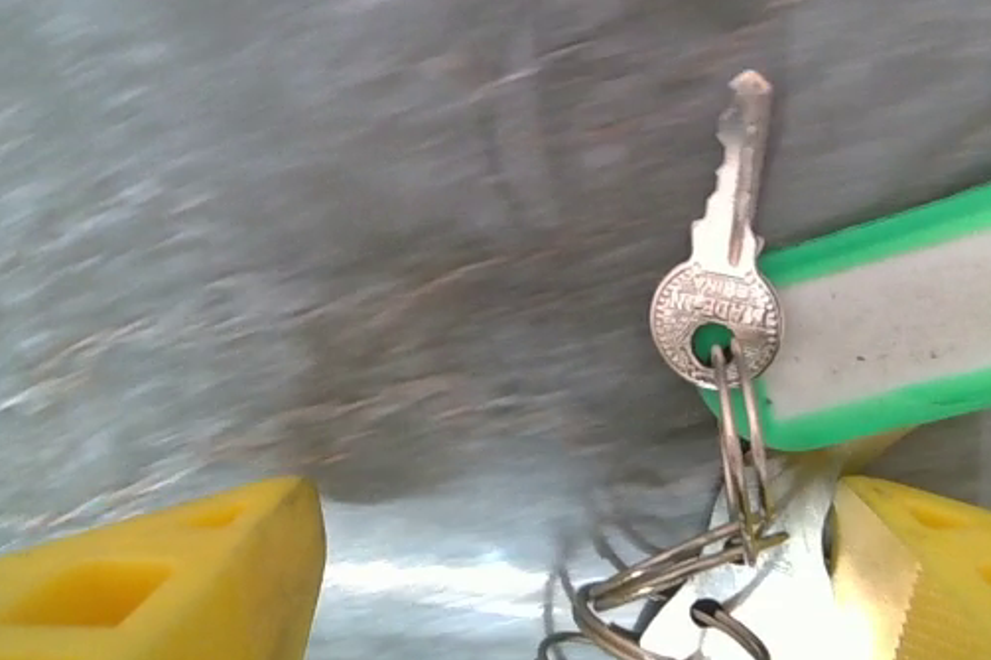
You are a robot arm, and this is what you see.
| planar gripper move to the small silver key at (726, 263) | Right by 17 mm; up by 31 mm |
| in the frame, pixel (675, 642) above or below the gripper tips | Below |
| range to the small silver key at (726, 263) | 87 mm |
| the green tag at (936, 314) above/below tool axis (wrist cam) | Up by 26 mm |
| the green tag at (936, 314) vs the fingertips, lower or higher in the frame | Higher |
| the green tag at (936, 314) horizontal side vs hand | Right |
